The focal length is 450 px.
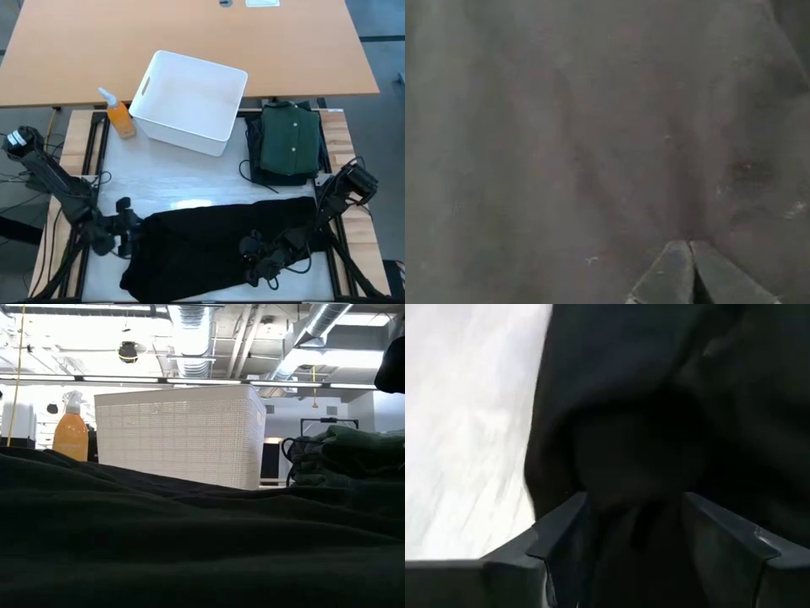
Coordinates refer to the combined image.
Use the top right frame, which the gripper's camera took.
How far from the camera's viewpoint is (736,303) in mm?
70

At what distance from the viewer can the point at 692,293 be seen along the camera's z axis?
0.078 metres

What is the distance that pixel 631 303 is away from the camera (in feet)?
0.234

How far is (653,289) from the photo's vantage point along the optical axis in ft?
0.251

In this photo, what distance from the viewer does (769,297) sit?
0.072 meters

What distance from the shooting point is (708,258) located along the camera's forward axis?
0.091 meters

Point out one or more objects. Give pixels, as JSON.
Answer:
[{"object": "cloth", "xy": [612, 116]}]
